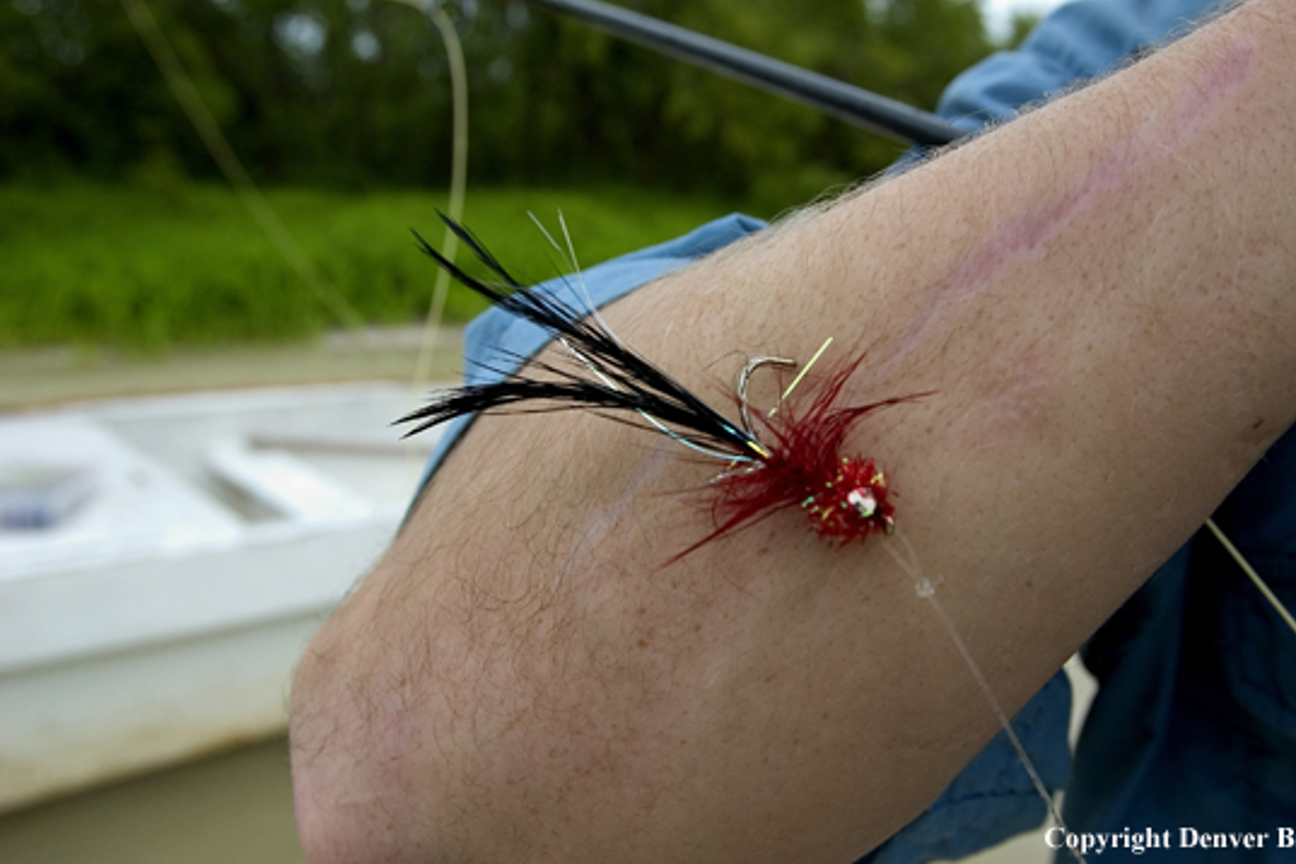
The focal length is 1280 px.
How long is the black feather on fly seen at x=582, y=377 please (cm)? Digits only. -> 7.5
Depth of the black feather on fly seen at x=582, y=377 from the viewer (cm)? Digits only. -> 24.7
